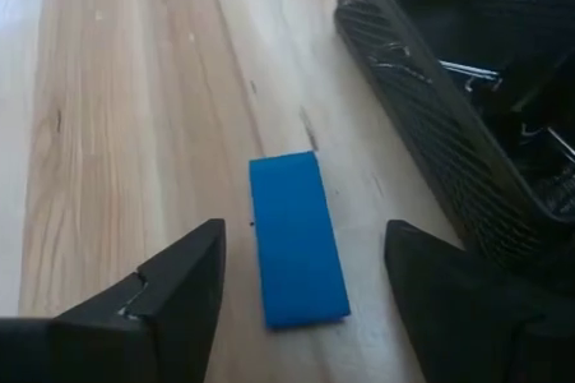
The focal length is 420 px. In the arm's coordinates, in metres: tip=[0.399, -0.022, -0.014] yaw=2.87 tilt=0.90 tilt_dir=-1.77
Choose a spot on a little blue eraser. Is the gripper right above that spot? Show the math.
Little blue eraser: pixel (295, 238)
Going straight down, the gripper lands at: (307, 234)
Offset right in the picture ~ -0.003 m
Offset up in the picture ~ -0.001 m
Picture right, in the arm's axes = (cos(yaw), sin(yaw)) = (cos(2.87), sin(2.87)) = (-0.963, 0.268)
Picture up, in the arm's axes = (-sin(yaw), cos(yaw)) = (-0.268, -0.963)
Move = offset right * picture right + offset up * picture up = -0.003 * (-0.963, 0.268) + (-0.001) * (-0.268, -0.963) = (0.003, 0.000) m
Target = tip + move = (0.399, -0.022) + (0.003, 0.000) = (0.402, -0.022) m
Distance to move = sqrt(0.003**2 + 0.000**2) = 0.003 m
Lined up (within 0.02 m)? 0.003 < 0.02, so yes
